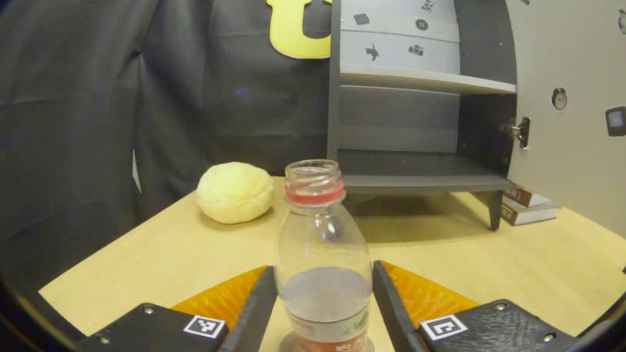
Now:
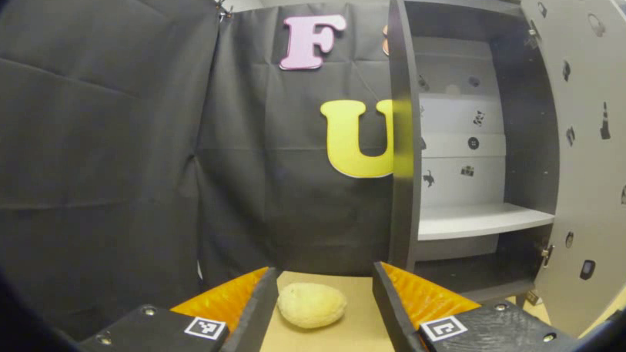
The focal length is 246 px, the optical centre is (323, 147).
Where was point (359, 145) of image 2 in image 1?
[303, 28]
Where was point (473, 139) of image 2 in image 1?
[421, 21]
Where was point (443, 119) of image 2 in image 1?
[388, 2]
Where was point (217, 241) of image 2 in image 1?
[158, 144]
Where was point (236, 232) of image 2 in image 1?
[175, 131]
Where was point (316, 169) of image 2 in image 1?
[257, 51]
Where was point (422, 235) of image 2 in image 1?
[346, 67]
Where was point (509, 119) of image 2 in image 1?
[461, 9]
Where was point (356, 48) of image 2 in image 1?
out of view
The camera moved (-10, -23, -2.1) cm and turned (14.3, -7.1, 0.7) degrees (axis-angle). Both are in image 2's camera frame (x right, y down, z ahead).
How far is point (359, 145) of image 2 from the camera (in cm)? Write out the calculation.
Same point in image 1: (303, 28)
Lens distortion: too large to triangulate
Depth by eye ≈ 82.1 cm
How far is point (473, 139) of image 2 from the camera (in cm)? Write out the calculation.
Same point in image 1: (421, 21)
Lens distortion: too large to triangulate
Depth by eye ≈ 64.6 cm
